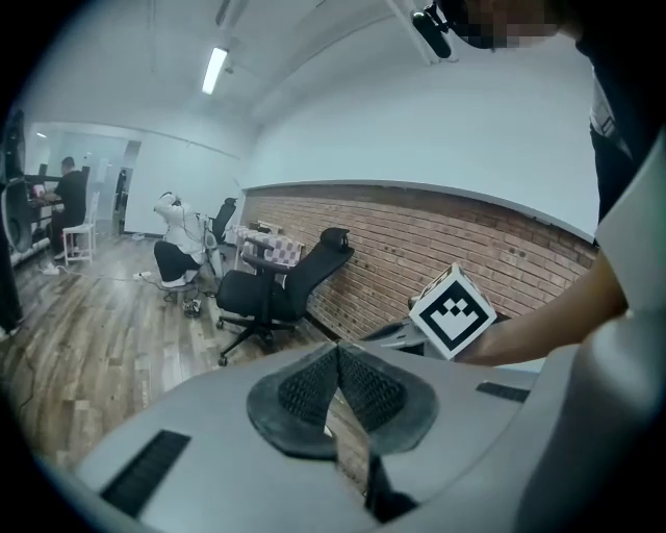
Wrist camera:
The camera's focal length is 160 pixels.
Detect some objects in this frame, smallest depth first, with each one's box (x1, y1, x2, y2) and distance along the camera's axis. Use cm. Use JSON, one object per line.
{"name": "white fiducial marker cube", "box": [409, 263, 496, 359], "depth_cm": 12.8}
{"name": "black office chair", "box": [216, 228, 354, 366], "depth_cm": 107.3}
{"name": "checkered tablecloth", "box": [230, 226, 303, 266], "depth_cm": 157.6}
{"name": "black office chair", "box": [211, 198, 236, 260], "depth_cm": 250.6}

